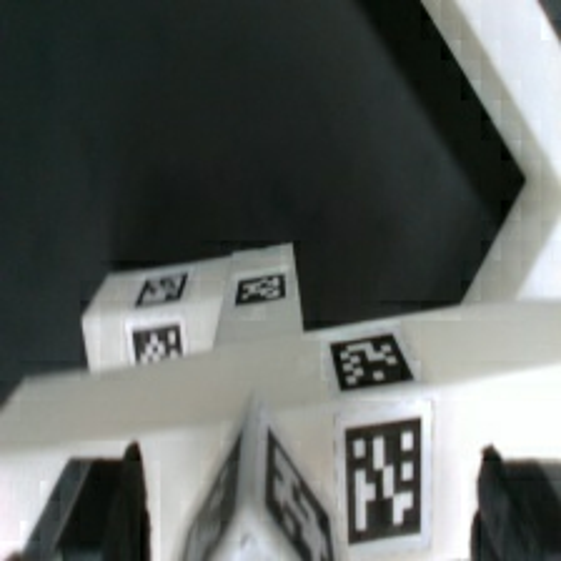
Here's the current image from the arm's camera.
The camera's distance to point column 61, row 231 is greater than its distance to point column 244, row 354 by 2.9 inches.
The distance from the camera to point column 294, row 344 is 4.7 inches.
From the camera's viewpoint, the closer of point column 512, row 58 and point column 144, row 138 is point column 512, row 58.
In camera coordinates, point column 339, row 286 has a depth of 7.9 inches.
